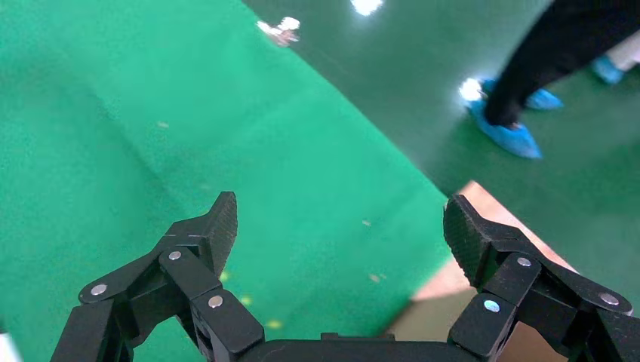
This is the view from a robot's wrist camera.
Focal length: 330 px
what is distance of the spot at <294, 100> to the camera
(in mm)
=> 601 mm
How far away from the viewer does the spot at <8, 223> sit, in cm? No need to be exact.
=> 53 cm
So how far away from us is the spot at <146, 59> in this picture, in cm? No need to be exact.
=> 64 cm
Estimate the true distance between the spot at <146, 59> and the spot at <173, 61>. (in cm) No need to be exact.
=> 5 cm
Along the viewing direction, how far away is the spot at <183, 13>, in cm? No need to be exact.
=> 67 cm
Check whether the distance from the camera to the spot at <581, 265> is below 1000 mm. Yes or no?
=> yes
